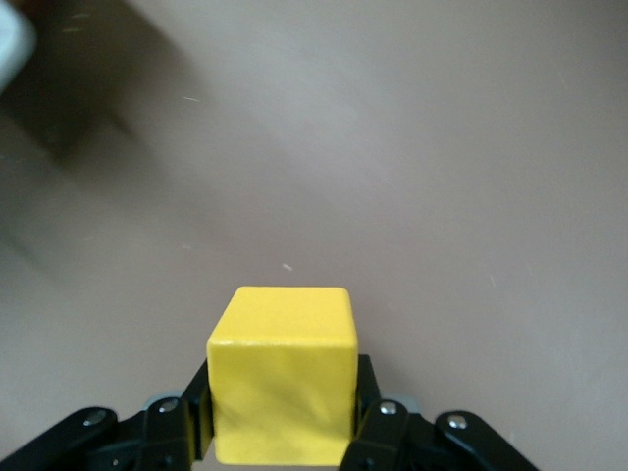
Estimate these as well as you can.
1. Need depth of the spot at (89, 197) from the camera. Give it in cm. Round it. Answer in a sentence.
Its depth is about 38 cm.
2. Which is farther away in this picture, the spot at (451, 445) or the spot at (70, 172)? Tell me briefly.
Farther: the spot at (70, 172)
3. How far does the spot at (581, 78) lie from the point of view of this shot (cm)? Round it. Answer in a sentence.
I'd say 34 cm.
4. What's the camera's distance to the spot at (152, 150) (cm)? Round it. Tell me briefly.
Depth: 38 cm.
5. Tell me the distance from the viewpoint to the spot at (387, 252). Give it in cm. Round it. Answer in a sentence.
The spot at (387, 252) sits about 36 cm away.
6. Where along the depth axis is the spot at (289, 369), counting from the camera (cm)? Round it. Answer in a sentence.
The depth is 13 cm.
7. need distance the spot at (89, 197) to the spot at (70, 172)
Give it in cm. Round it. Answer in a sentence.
They're about 3 cm apart.
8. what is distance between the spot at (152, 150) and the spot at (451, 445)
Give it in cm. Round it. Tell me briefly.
Best guess: 37 cm.
